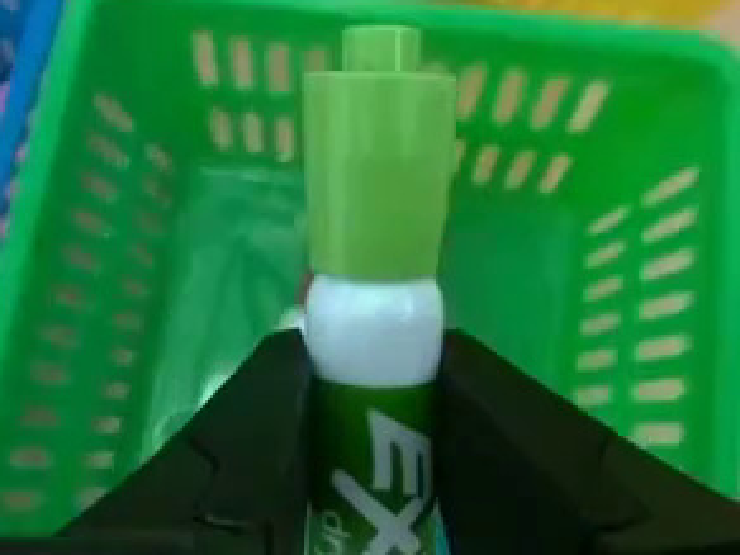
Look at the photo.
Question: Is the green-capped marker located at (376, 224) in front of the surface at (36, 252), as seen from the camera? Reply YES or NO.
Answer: YES.

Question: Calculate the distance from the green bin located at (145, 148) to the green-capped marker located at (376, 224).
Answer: About 3.4 inches.

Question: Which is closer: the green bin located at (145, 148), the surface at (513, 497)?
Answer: The surface at (513, 497).

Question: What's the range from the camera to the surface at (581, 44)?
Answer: About 5.2 inches.

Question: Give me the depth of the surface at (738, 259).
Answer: About 4.9 inches.

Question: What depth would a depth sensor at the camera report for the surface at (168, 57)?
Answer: About 5.8 inches.

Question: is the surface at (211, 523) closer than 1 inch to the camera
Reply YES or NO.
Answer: NO.

